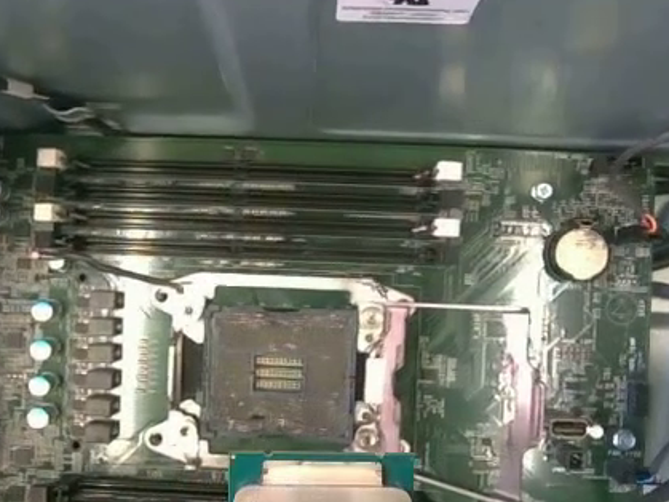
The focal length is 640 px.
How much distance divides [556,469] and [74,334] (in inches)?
7.72

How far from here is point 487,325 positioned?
250 millimetres

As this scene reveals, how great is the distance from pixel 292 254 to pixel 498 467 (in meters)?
0.12

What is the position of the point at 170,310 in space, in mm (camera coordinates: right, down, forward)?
(-64, 23, 243)

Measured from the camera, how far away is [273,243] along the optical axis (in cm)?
24.7

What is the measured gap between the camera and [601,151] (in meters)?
0.26

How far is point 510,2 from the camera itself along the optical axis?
0.460 ft

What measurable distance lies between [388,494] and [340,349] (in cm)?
9.8

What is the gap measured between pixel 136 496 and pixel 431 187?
165mm

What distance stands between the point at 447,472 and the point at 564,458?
0.149ft

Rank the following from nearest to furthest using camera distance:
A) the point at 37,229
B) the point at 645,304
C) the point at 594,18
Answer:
1. the point at 594,18
2. the point at 37,229
3. the point at 645,304

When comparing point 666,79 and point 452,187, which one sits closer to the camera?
point 666,79

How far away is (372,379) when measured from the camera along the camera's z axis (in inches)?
9.39

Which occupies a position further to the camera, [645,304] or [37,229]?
[645,304]

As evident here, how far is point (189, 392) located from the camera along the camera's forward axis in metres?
0.24

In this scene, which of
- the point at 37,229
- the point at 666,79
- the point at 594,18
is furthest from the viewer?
the point at 37,229

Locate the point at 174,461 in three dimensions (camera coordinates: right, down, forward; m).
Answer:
(-0.062, 0.082, 0.239)

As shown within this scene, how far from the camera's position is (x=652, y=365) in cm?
26.6

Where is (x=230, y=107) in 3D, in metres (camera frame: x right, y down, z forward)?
(-0.036, -0.049, 0.219)

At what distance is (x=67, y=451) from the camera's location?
0.24m

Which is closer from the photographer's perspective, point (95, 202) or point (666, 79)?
point (666, 79)

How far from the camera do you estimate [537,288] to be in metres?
0.25

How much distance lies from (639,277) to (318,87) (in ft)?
0.49
